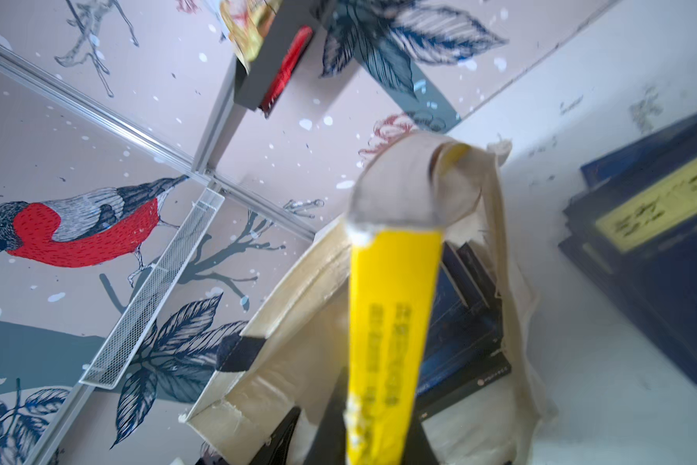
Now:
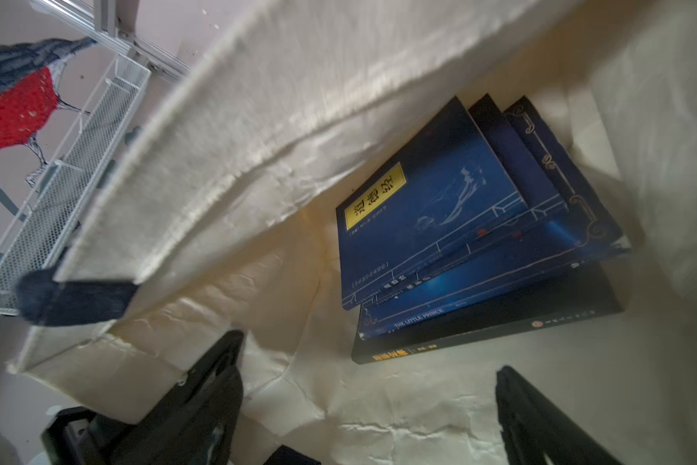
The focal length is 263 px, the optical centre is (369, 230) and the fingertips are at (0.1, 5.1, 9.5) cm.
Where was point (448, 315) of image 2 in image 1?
[433, 389]
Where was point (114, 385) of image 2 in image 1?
[234, 441]
